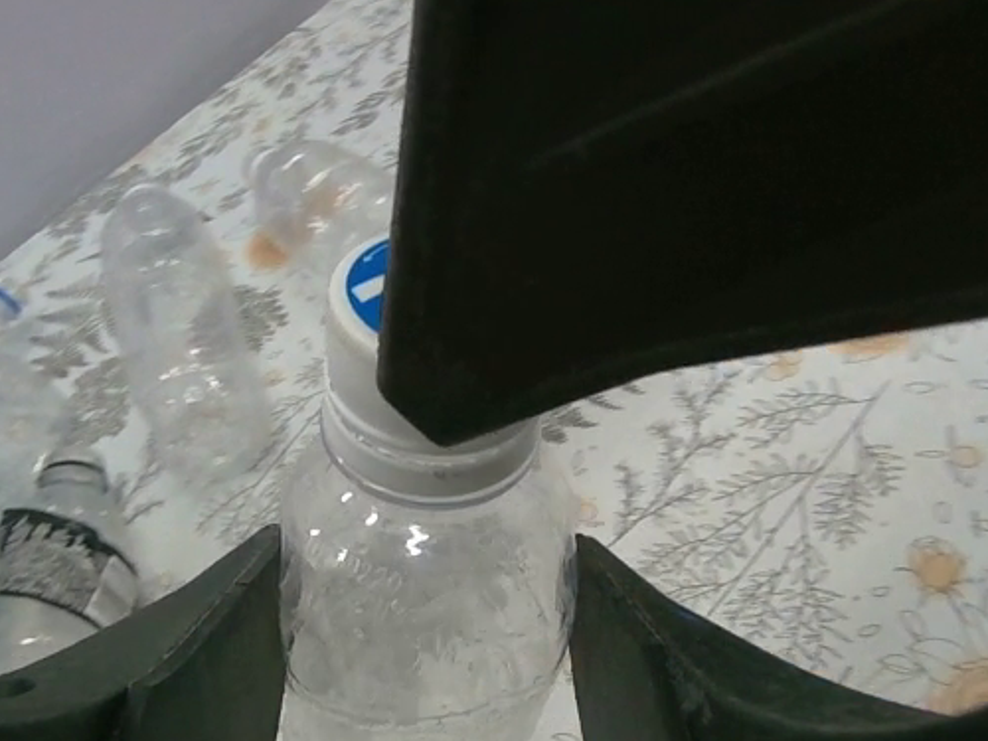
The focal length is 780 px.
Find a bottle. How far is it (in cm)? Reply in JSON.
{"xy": [425, 587], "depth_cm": 11.6}
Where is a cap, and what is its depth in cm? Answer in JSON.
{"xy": [378, 447], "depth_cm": 10.7}
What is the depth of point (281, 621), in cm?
13.3
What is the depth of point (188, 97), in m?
0.58
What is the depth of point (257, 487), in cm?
37.4
